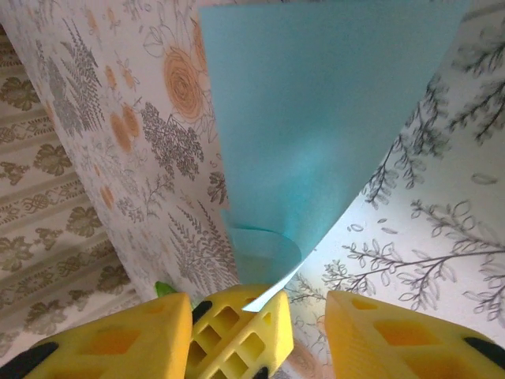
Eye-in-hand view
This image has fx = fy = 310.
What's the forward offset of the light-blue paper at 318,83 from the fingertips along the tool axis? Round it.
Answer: 4 cm.
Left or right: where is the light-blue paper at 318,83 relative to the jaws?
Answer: Right.
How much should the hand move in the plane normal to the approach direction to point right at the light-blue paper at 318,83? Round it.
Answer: Right 2 cm, up 6 cm.
